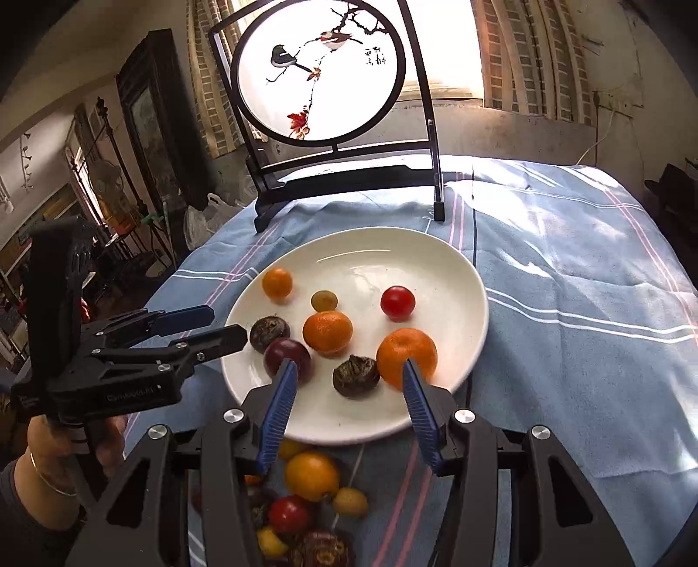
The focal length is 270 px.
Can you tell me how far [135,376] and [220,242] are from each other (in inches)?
17.58

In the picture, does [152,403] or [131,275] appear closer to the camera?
[152,403]

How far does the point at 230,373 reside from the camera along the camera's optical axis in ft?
0.712

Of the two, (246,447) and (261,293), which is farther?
(261,293)

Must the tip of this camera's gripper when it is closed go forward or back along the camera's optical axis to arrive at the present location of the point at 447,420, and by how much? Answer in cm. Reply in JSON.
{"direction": "back", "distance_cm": 5.4}

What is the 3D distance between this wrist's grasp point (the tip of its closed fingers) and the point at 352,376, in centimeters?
6.9

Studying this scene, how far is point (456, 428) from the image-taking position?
71 millimetres

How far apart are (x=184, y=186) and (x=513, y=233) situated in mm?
1634

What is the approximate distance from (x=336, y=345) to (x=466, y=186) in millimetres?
403

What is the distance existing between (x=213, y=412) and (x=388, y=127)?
1.140 metres

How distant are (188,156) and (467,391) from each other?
5.557ft

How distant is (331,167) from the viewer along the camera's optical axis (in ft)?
2.127

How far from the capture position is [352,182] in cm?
45.5

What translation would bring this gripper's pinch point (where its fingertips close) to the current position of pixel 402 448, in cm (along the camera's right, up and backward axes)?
(3.6, -7.3, -4.1)

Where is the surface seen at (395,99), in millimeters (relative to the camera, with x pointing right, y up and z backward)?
(72, 315, -339)

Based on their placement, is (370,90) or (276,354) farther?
(370,90)

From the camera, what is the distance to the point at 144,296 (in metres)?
2.002

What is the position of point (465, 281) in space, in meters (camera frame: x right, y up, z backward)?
(0.107, 0.015, -0.235)

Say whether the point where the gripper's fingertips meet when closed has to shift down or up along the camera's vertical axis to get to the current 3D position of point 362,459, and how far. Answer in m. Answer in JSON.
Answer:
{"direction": "down", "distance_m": 0.082}

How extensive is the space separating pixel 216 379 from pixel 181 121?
1.598 m

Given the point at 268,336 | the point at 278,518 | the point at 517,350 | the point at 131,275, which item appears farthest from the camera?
the point at 131,275

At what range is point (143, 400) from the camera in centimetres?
9.4

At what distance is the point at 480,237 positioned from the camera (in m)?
0.320

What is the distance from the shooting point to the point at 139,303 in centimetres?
197.3

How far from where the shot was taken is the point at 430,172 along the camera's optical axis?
405 mm

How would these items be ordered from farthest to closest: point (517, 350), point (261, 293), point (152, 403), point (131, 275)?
point (131, 275)
point (261, 293)
point (517, 350)
point (152, 403)

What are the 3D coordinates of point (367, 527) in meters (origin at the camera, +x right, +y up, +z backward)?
(0.011, -0.154, -0.130)
